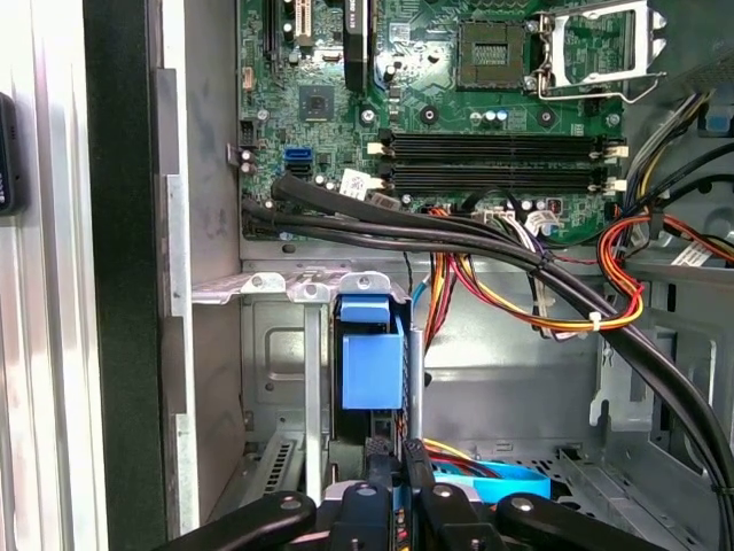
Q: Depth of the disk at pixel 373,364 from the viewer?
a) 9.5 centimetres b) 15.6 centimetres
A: b
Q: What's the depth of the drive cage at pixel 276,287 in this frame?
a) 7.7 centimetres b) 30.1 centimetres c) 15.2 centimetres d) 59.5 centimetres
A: c
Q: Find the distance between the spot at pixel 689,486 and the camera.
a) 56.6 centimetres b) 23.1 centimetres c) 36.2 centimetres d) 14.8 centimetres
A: b
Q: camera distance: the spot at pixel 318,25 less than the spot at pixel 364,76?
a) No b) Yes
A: a
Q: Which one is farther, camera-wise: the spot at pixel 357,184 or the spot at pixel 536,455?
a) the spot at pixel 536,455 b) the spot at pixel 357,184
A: a
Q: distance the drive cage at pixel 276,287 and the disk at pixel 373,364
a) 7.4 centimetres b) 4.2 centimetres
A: b
